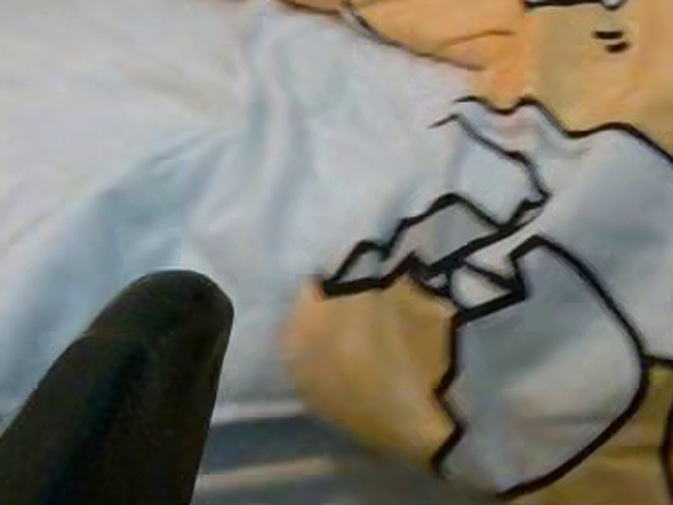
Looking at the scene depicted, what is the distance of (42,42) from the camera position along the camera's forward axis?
538mm

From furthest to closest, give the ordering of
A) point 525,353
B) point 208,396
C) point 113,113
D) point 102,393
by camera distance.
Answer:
1. point 113,113
2. point 525,353
3. point 208,396
4. point 102,393

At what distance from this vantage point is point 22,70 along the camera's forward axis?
491mm

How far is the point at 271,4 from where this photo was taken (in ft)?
1.882

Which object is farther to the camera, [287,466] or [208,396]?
[287,466]

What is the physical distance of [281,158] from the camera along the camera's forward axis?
0.374 metres

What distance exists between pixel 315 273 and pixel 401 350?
0.053 meters

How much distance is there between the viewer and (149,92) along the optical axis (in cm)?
44.9

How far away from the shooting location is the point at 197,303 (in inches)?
3.75

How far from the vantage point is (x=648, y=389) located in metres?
0.296

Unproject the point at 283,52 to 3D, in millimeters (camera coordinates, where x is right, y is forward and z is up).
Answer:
(-35, 490, 133)

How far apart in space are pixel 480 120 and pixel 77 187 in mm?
199

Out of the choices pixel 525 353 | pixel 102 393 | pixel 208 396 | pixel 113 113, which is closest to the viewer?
pixel 102 393

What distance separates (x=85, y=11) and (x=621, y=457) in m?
0.516

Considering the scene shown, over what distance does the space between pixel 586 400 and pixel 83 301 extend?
21.3 centimetres

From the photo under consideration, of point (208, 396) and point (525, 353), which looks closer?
point (208, 396)

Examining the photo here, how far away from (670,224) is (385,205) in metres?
0.128

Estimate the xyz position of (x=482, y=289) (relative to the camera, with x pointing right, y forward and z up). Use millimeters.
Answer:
(61, 301, -16)

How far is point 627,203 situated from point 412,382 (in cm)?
12.5

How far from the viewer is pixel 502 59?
42.0 cm

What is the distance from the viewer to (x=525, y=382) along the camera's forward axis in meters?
0.298

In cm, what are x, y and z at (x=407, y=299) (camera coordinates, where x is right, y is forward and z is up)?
(2.9, 30.1, -2.0)
